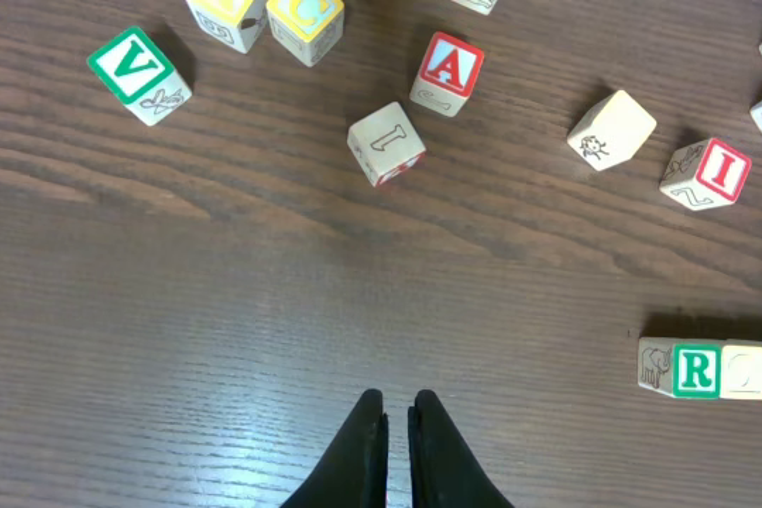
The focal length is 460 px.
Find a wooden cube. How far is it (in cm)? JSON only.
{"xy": [709, 168], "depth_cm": 26.0}
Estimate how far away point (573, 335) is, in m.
0.276
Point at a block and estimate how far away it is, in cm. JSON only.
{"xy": [129, 62], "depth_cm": 21.9}
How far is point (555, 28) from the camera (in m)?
0.285
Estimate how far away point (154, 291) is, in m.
0.244
